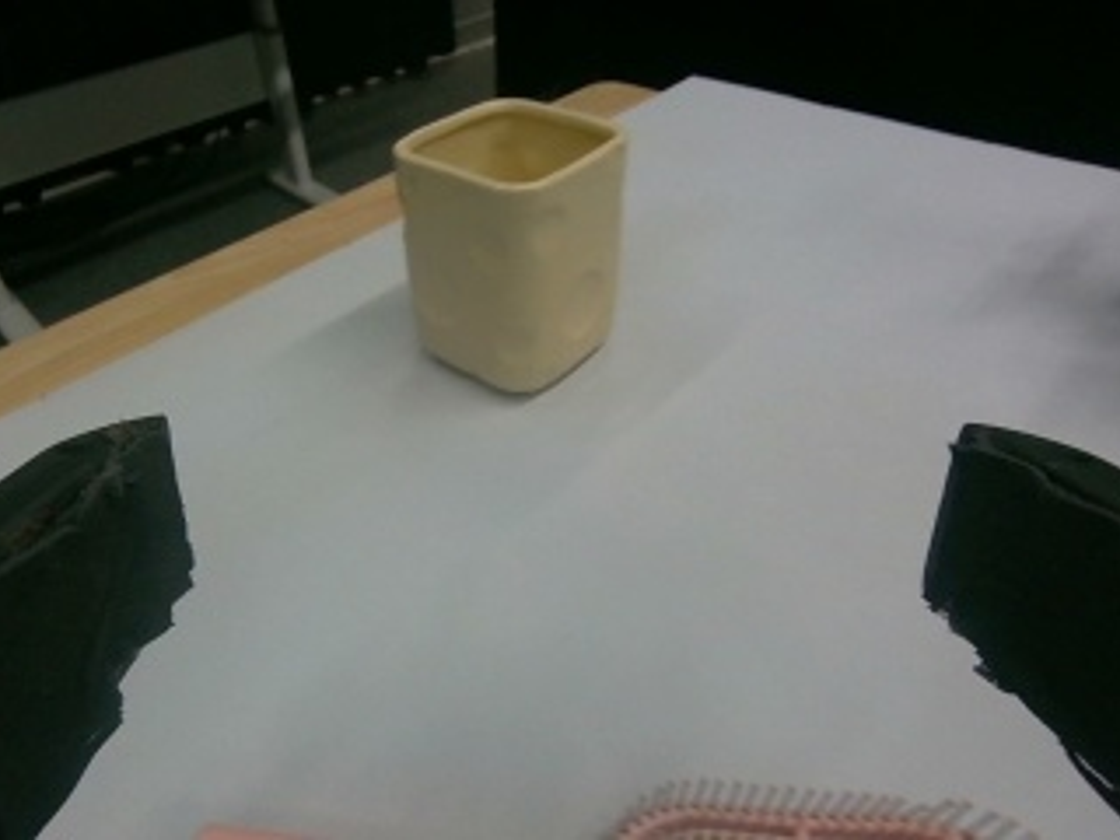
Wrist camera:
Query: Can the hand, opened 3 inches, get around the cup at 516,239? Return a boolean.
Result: False
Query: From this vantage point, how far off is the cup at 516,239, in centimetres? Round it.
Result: The depth is 30 centimetres.
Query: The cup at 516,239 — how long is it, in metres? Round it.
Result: I'd put the cup at 516,239 at 0.14 metres.
